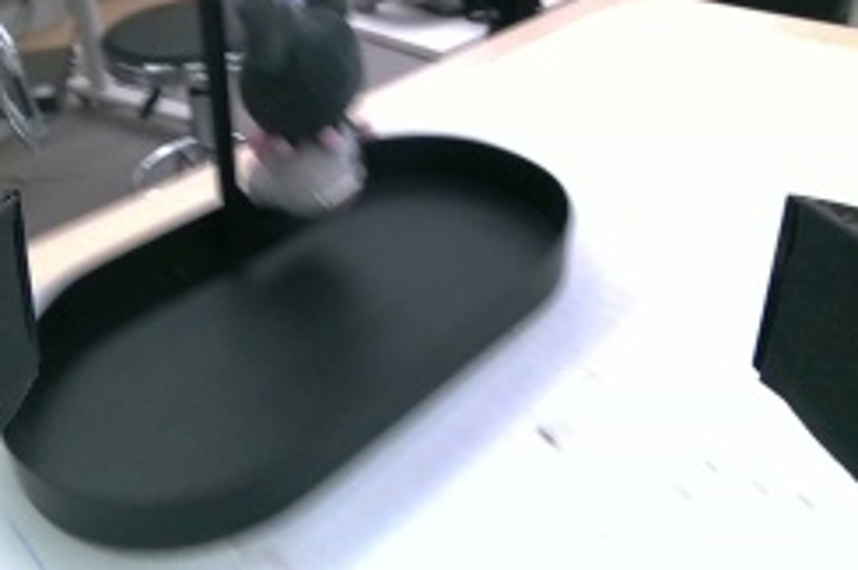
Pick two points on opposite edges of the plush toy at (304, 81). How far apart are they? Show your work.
Actual span ≈ 5.5 cm
Opposite edges: (239, 86), (361, 77)
Span in the image = √((361 − 239)² + (86 − 77)²) = 122 px
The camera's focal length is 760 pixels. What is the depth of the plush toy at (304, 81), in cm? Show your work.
Depth = focal length × actual span / span in the image = 760 × 5.5 / 122 = 34.3 cm
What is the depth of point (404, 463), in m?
0.292
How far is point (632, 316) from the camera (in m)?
0.354
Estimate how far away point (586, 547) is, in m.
0.257
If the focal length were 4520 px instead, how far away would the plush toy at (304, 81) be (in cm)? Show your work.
Depth = focal length × actual span / span in the image = 4520 × 5.5 / 122 = 203.8 cm
